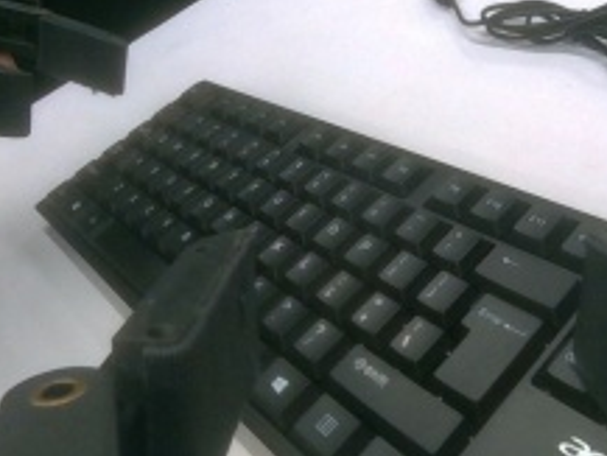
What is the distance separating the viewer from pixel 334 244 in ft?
0.78

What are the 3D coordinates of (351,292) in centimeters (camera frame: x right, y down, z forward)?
(1.7, 2.3, 21.5)

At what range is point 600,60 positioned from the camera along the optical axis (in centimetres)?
29.7

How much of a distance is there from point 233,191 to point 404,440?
155 millimetres

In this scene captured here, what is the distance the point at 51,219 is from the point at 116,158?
0.160ft

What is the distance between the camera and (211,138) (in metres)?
0.33

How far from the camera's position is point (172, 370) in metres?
0.07

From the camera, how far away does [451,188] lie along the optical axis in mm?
233

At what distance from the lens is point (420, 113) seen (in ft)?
1.05

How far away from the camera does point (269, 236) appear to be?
0.839 feet

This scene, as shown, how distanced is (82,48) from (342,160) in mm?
122

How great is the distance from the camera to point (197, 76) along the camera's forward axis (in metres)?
0.45

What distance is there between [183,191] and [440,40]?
0.19m

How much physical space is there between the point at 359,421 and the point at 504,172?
5.35 inches

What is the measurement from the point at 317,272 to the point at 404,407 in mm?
68

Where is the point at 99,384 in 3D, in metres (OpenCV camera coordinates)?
(-0.023, 0.018, 0.070)

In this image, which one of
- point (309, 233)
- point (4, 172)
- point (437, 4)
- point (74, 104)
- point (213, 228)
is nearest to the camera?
point (309, 233)

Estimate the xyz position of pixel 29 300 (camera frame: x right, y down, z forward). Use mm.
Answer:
(-137, 37, 322)

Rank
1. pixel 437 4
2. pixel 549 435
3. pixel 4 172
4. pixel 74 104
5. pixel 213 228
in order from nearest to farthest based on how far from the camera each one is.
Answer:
pixel 549 435
pixel 213 228
pixel 437 4
pixel 4 172
pixel 74 104

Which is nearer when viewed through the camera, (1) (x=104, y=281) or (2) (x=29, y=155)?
(1) (x=104, y=281)

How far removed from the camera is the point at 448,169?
9.67 inches

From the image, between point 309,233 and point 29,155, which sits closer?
point 309,233

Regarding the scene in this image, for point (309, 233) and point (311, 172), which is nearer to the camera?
point (309, 233)
